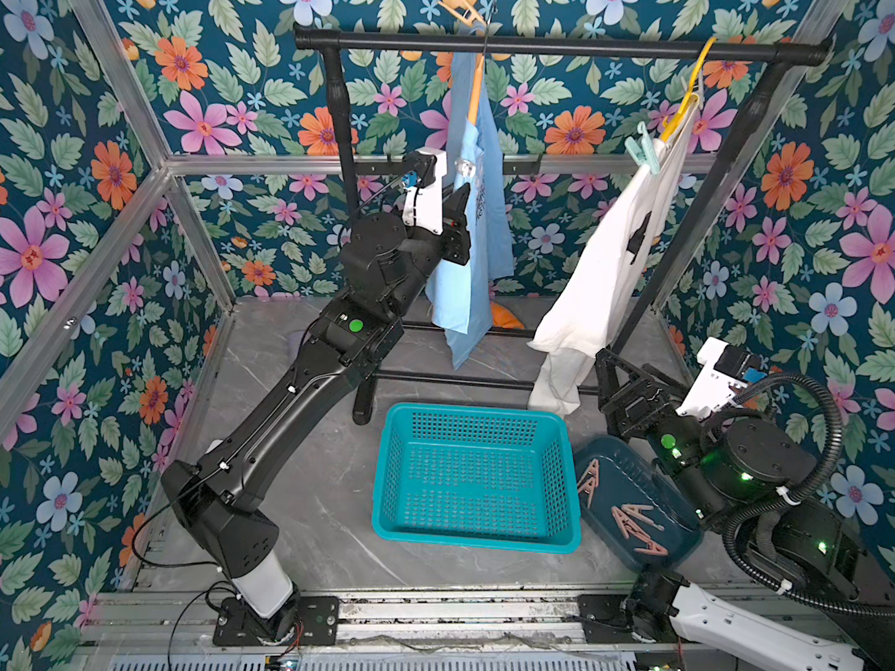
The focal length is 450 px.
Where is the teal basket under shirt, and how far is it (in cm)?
(504, 484), 90.2 cm
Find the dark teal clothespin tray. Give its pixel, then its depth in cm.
(622, 491), 89.0 cm
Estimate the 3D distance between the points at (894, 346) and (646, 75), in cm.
59.4
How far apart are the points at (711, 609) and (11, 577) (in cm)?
96.0
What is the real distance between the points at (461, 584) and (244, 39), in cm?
102.6
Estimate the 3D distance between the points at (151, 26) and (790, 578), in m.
1.15
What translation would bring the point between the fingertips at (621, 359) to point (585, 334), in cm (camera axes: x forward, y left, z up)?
14.4, -0.7, 3.5
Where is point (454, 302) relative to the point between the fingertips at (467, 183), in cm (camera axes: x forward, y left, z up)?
6.6, 1.3, -15.1
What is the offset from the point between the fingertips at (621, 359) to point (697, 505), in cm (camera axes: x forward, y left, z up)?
-12.9, -1.9, -14.1
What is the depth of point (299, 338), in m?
1.12
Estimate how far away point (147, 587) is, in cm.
80.0
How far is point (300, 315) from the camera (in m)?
1.20
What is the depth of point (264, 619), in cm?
63.0
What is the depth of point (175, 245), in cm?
103.0
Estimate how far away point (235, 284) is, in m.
1.23
